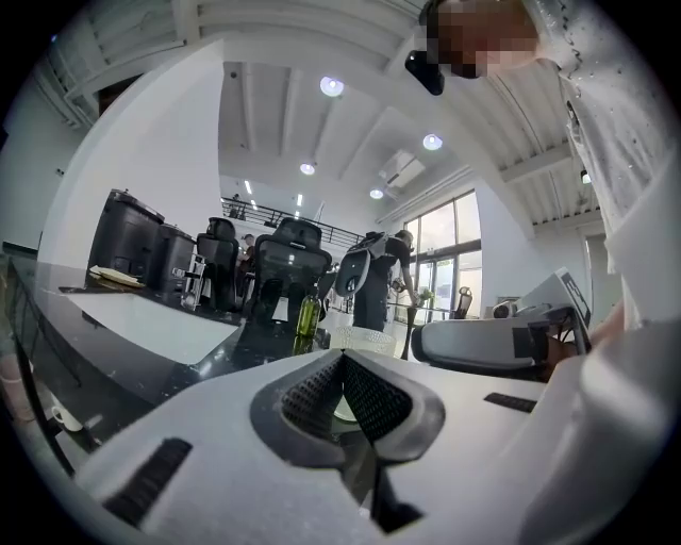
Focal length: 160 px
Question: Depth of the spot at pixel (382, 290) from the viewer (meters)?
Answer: 1.303 meters from the camera.

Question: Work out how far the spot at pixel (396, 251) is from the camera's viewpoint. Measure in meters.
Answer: 1.375 meters.

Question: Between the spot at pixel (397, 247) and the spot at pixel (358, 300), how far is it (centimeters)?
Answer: Roughly 58.4 centimeters.

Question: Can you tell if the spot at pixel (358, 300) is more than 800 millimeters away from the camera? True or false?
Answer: true

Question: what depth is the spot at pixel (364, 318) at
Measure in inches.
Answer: Its depth is about 49.9 inches.

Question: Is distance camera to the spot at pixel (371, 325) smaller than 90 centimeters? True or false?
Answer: false

